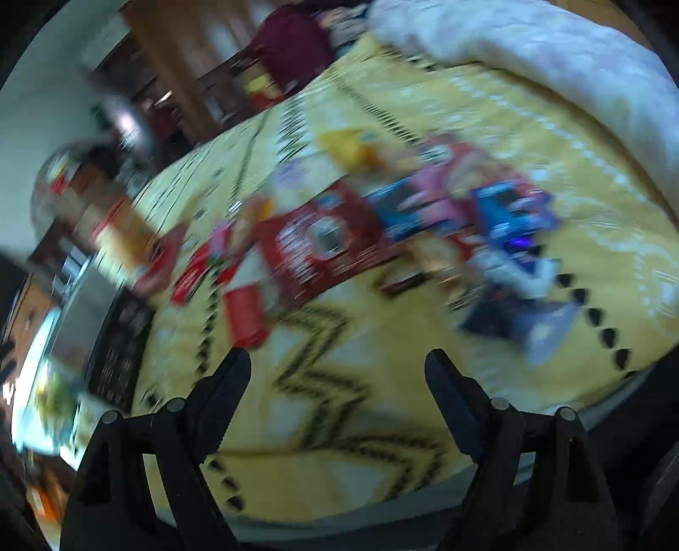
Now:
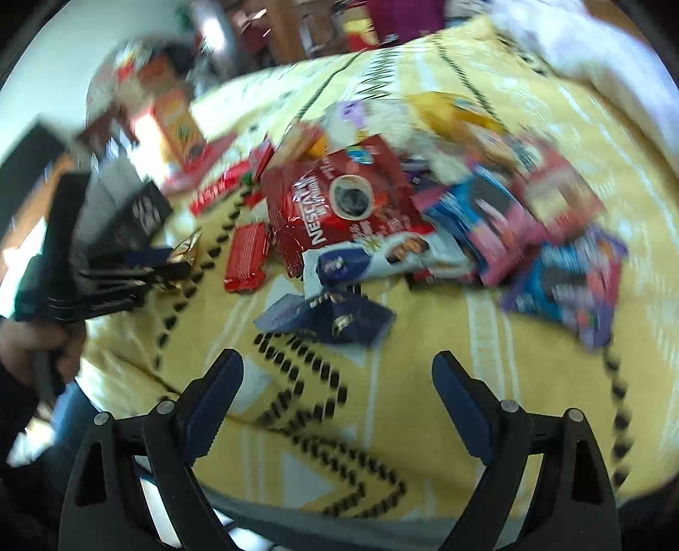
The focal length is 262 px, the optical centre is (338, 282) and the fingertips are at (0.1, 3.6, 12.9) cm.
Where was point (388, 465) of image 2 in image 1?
[423, 434]
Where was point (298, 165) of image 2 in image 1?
[271, 224]
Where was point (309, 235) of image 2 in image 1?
[298, 280]
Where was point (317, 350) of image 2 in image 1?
[332, 369]
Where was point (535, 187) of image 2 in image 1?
[449, 178]
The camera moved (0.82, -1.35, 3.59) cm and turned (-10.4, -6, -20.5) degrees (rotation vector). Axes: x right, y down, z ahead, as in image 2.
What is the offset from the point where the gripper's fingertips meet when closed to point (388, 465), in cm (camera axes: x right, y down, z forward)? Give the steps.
Same point in image 1: (423, 434)
Lens distortion: too large to triangulate
Estimated depth: about 11.0 cm
Right of the camera: about 2.6 cm
Down from the camera: about 9.5 cm
From the fingertips = (right, down, depth) - fingertips = (2.6, 9.5, 11.0) - (0.1, 3.6, 12.9) = (2.5, 5.9, -1.9) cm
Is that point where the fingertips would close? no
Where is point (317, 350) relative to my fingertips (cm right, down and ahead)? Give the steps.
Same point in image 1: (332, 369)
Lens distortion: small
With the camera's turn undone = (332, 369) rotated by (10.4, 6, 20.5) degrees = (338, 317)
Disparity in y = 317 - 350 = -33 px
Pixels from centre = 317 - 282 = 35 px
Depth = (focal length * move down - pixels from centre * move ahead) / disparity = (262 * (-1.35) - 35 * 3.59) / (-33) = (-353.7 - 125.65) / (-33) = -479.35 / (-33) = 14.5 cm
Right of the camera = (x - centre x) * depth / focal length = (317 - 338) * 14.5 / 262 = -1.2 cm
Down from the camera = (y - centre y) * depth / focal length = (350 - 282) * 14.5 / 262 = 3.8 cm
From the fingertips = (right, down, depth) - fingertips = (-1.2, 3.8, 14.5) - (0.1, 3.6, 12.9) = (-1.3, 0.2, 1.6) cm
Is that point where the fingertips would close? maybe
